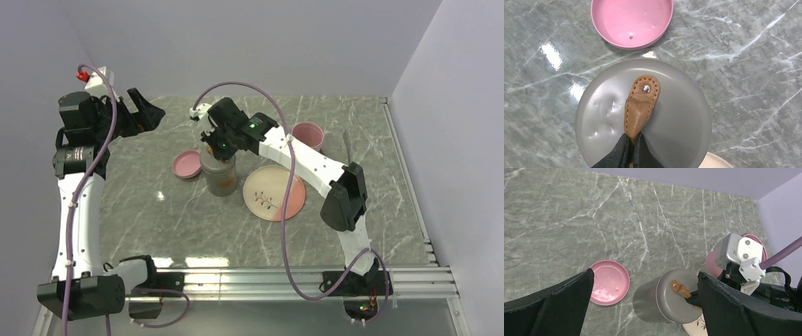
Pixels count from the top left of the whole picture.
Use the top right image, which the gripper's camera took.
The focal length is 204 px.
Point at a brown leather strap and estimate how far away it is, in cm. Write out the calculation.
Pixel: (641, 101)
Edges: (627, 135), (651, 75)
Size in pixels = √((651 - 627)² + (135 - 75)²) = 65 px
Physical size ≈ 4.4 cm
Depth = focal length × physical size / size in pixels = 204 × 4.4 / 65 = 13.8 cm
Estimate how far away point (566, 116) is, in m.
0.331
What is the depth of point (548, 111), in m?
0.330
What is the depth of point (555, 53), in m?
0.316
